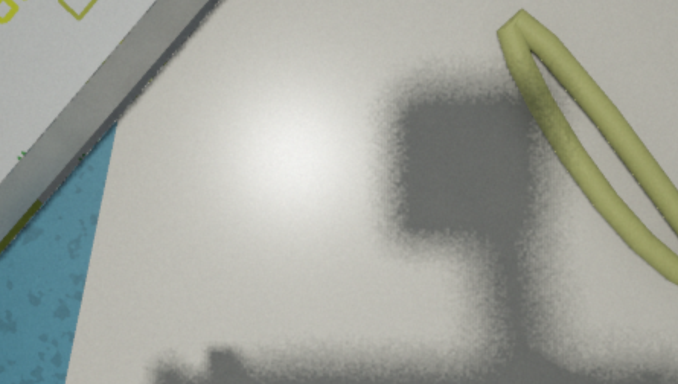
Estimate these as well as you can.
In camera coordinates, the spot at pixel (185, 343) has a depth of 17.9 cm.
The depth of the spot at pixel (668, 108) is 17.3 cm.
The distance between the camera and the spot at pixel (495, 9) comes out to 17.3 cm.
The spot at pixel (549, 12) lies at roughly 17.3 cm from the camera.
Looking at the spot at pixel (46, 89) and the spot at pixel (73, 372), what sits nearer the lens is the spot at pixel (46, 89).
